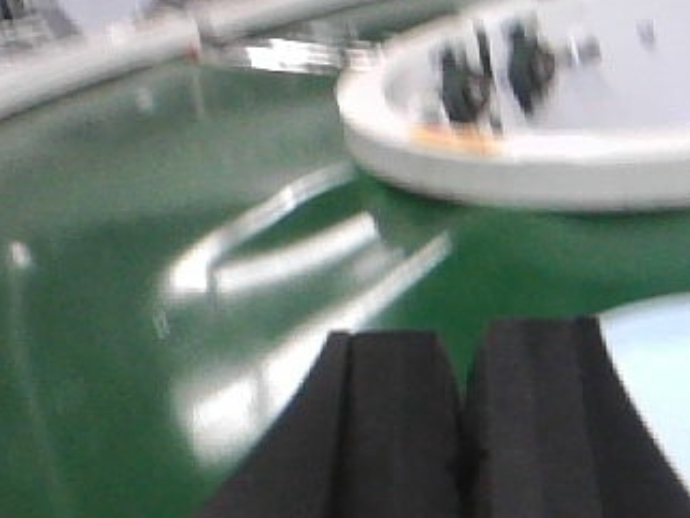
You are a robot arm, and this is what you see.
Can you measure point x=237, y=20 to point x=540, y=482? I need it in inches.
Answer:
Straight line: 56.7 inches.
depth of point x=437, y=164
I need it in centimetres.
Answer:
Close to 71.6 centimetres.
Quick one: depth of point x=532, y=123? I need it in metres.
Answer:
I'd estimate 1.128 metres.
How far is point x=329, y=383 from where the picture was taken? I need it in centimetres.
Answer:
The camera is 11.1 centimetres from point x=329, y=383.
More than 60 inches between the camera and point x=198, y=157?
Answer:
No.
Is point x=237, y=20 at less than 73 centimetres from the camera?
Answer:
No.
